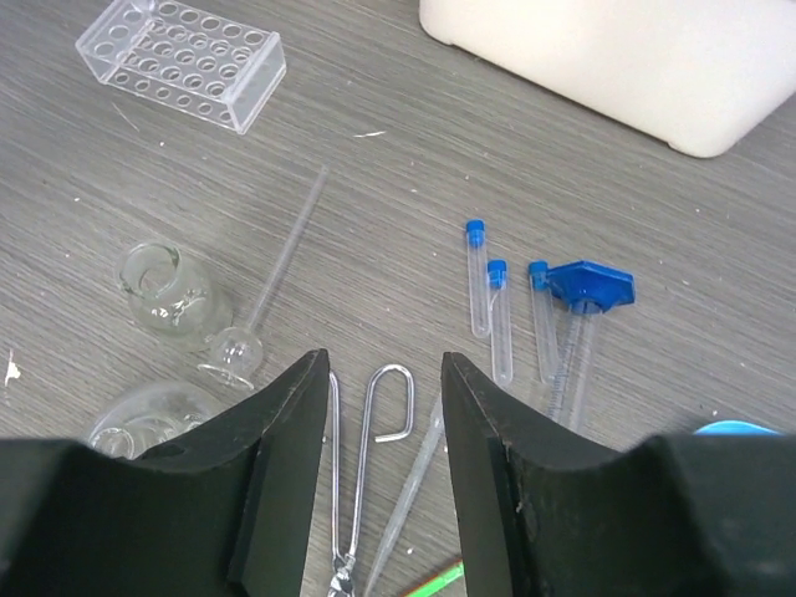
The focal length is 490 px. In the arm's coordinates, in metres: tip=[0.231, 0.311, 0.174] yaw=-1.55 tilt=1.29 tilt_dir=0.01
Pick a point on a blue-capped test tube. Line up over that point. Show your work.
Blue-capped test tube: at (476, 230)
Spot straight below the gripper: (382, 441)
Offset right in the image ≈ 0.064 m
Offset up in the image ≈ 0.141 m
Image right, in the arm's axes = (cos(yaw), sin(yaw)) = (cos(-1.55), sin(-1.55)) = (0.021, -1.000)
Image up, in the arm's axes = (-sin(yaw), cos(yaw)) = (1.000, 0.021)
Move = offset right * image right + offset up * image up = 0.064 * (0.021, -1.000) + 0.141 * (1.000, 0.021) = (0.142, -0.061) m
Goal = tip + move = (0.231, 0.311) + (0.142, -0.061) = (0.373, 0.250) m
Distance to move = sqrt(0.142^2 + (-0.061)^2) = 0.155 m
Lined up already (within 0.02 m)? 0.155 >= 0.02, so no
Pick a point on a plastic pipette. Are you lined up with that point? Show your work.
Plastic pipette: at (429, 447)
Spot straight below the gripper: (382, 441)
Offset right in the image ≈ 0.028 m
Offset up in the image ≈ -0.003 m
Image right, in the arm's axes = (cos(yaw), sin(yaw)) = (cos(-1.55), sin(-1.55)) = (0.021, -1.000)
Image up, in the arm's axes = (-sin(yaw), cos(yaw)) = (1.000, 0.021)
Move = offset right * image right + offset up * image up = 0.028 * (0.021, -1.000) + (-0.003) * (1.000, 0.021) = (-0.002, -0.028) m
Goal = tip + move = (0.231, 0.311) + (-0.002, -0.028) = (0.229, 0.283) m
Distance to move = sqrt((-0.002)^2 + (-0.028)^2) = 0.028 m
Lined up (within 0.02 m)? 0.028 >= 0.02, so no
